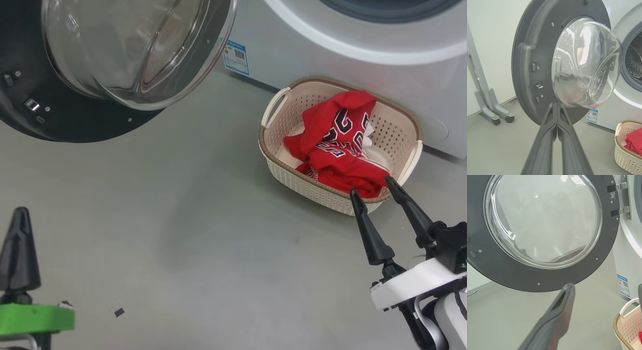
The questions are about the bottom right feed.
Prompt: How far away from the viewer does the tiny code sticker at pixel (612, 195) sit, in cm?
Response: The camera is 48.9 cm from the tiny code sticker at pixel (612, 195).

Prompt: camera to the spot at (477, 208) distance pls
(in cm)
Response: Depth: 43.2 cm.

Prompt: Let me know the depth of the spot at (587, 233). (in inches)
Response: It's 17.5 in away.

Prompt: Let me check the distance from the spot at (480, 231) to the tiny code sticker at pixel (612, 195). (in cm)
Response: About 36.7 cm, straight-line.

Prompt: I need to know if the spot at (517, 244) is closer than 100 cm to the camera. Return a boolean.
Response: True

